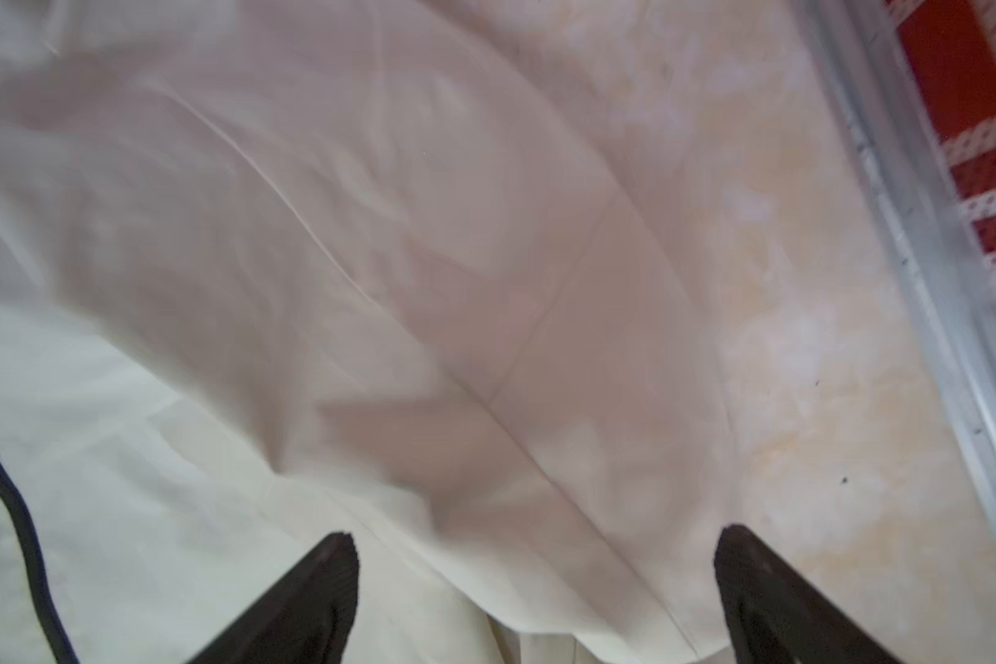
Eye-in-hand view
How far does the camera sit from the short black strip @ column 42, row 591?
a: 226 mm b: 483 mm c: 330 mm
a
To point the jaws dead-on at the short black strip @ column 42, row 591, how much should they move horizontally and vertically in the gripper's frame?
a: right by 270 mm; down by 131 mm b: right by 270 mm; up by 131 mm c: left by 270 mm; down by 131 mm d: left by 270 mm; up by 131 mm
c
